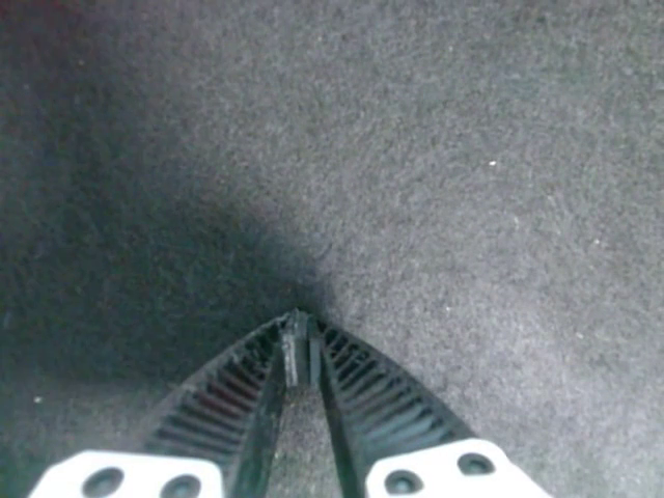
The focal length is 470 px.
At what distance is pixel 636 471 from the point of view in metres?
0.143

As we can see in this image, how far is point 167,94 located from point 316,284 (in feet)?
0.206

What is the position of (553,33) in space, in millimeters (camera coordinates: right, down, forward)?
(58, -53, 120)

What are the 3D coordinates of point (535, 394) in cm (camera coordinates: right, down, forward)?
(6.1, 4.5, 13.9)

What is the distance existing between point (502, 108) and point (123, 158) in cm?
10.0

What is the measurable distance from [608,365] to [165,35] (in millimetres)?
152

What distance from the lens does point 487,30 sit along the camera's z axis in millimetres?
119

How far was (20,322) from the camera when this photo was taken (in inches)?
4.93

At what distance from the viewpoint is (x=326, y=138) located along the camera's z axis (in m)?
0.125

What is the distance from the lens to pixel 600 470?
5.65 inches

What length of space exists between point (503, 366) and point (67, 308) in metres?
0.122

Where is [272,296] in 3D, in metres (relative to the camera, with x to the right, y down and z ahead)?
(-0.015, 0.015, 0.129)

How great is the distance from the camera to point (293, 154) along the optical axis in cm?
12.5

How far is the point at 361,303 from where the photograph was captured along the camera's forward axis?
13.2cm

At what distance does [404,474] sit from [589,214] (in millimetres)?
93

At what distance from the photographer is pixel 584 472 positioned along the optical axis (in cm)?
14.3

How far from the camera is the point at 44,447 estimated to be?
0.130m

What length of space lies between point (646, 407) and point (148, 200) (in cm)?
15.4
